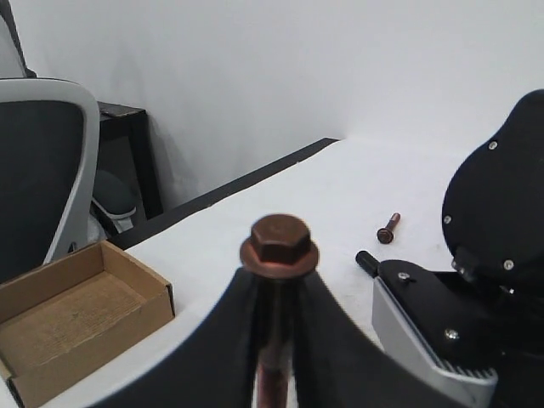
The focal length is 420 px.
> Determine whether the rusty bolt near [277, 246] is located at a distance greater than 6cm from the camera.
yes
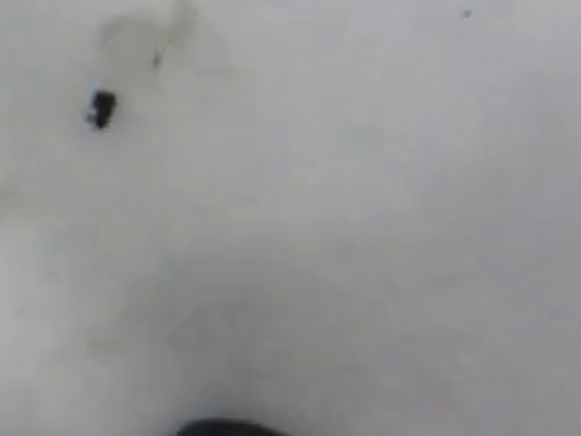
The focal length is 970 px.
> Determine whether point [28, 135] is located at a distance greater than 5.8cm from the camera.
yes
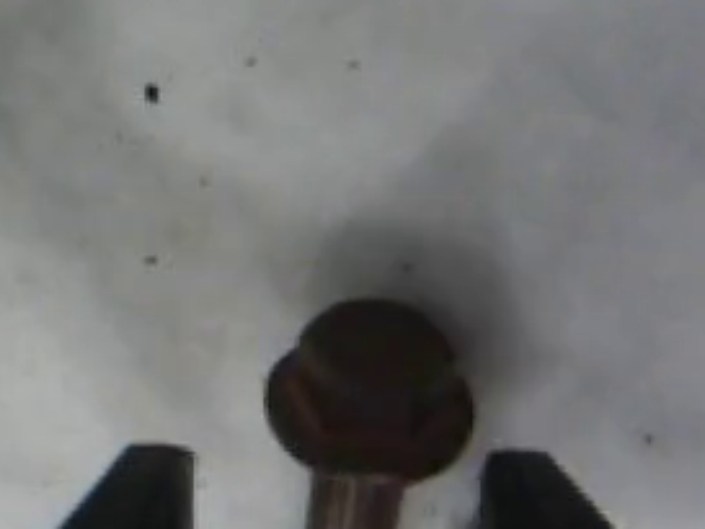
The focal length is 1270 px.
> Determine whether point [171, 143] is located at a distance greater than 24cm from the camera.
no
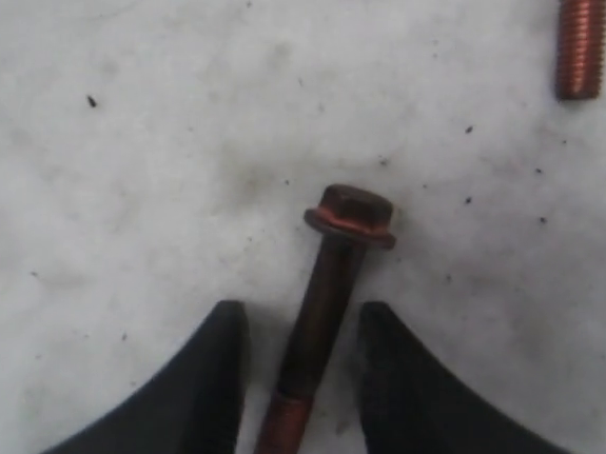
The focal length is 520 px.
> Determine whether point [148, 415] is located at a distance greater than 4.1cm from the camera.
yes
